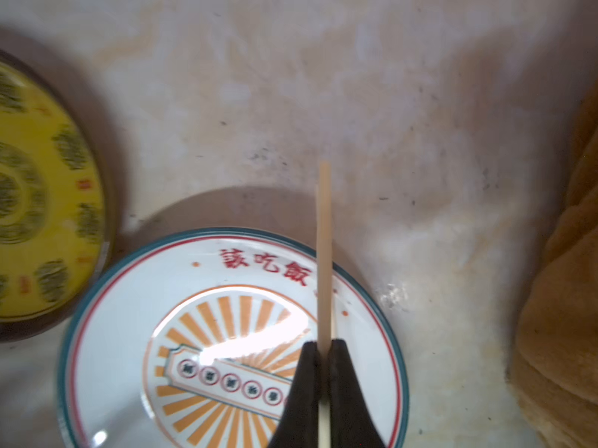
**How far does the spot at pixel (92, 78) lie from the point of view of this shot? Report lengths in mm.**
approx. 155 millimetres

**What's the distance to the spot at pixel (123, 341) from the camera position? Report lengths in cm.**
approx. 17 centimetres

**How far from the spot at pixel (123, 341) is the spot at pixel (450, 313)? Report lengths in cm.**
approx. 21 centimetres

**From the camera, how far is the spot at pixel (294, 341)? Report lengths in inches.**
approx. 7 inches

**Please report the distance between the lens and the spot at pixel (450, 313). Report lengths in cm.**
approx. 16 centimetres

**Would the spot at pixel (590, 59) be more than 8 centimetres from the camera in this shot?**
yes

